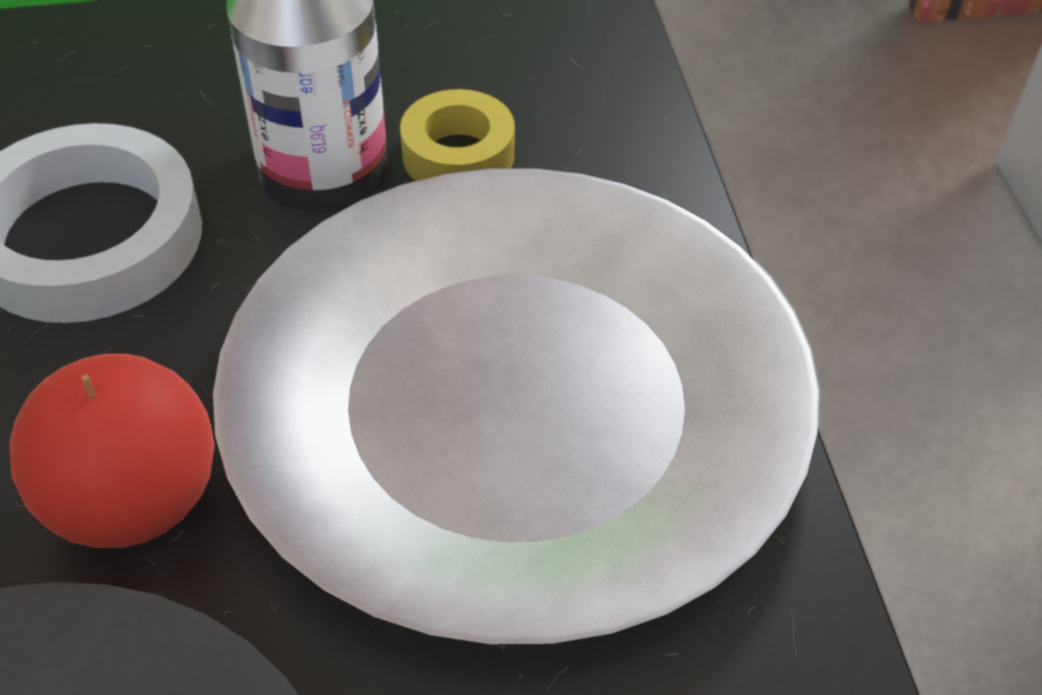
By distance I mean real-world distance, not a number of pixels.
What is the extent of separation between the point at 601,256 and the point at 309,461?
0.545ft

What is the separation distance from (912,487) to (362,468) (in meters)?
1.253

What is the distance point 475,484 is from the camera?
1.688ft

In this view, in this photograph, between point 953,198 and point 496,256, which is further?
point 953,198

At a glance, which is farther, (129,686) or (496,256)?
(496,256)

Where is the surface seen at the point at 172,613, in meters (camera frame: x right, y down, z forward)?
(-0.123, 0.094, 0.457)

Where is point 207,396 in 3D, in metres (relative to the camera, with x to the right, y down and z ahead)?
(-0.132, 0.021, 0.546)

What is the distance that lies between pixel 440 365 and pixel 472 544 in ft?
0.297

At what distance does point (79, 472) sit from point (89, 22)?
352 mm

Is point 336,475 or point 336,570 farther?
point 336,475

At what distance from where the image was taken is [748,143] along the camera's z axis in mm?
2048

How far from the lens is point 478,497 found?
20.10 inches

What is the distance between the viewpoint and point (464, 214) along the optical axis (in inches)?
23.51

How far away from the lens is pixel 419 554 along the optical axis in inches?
19.18

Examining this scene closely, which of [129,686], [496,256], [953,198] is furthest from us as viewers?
[953,198]

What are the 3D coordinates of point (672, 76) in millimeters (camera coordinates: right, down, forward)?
(81, -144, 687)

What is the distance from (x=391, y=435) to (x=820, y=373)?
51.33 inches

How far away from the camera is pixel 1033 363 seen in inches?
69.51

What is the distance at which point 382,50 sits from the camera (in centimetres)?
69.8

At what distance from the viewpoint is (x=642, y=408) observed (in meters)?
0.540

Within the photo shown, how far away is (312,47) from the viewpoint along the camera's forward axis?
545mm

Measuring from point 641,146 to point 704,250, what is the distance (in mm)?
95

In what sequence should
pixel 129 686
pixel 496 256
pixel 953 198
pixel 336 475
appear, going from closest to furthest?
pixel 129 686 < pixel 336 475 < pixel 496 256 < pixel 953 198
